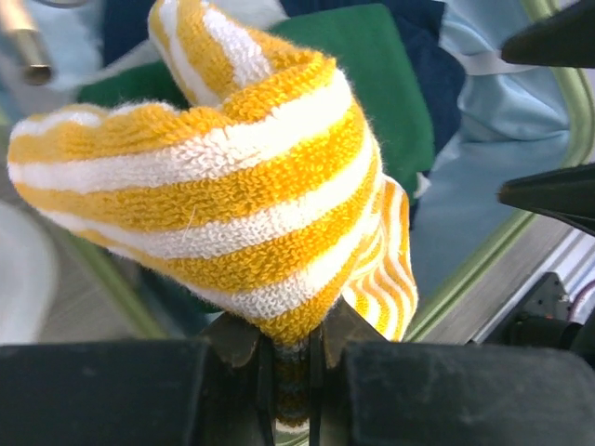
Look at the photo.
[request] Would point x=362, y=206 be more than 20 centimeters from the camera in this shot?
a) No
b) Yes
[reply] a) No
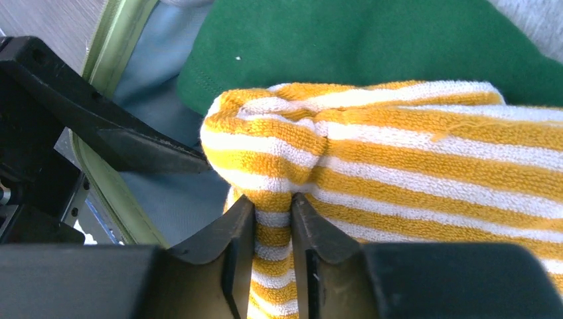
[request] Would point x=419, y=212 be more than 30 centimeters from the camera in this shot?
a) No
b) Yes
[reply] a) No
